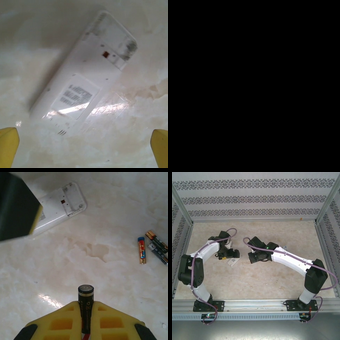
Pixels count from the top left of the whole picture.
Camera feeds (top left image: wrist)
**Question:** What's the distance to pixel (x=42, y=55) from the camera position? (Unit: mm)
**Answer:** 131 millimeters.

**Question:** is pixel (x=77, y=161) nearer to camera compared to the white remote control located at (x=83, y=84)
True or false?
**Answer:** False.

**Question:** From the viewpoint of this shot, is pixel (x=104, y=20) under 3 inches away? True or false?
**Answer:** False.

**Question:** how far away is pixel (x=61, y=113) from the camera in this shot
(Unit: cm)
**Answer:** 14 centimeters.

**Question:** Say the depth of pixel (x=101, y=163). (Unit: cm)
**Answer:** 19 centimeters.

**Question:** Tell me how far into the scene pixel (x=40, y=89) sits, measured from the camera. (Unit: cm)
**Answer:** 14 centimeters.

